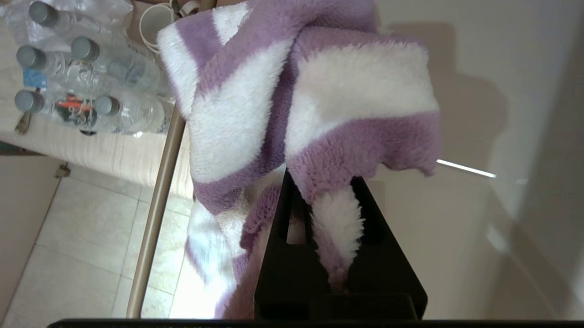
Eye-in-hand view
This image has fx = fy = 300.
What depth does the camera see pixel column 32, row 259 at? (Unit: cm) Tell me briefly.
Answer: Depth: 108.1 cm.
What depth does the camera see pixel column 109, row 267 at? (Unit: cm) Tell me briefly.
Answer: Depth: 103.3 cm.
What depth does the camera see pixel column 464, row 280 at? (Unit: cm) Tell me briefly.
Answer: Depth: 21.2 cm.
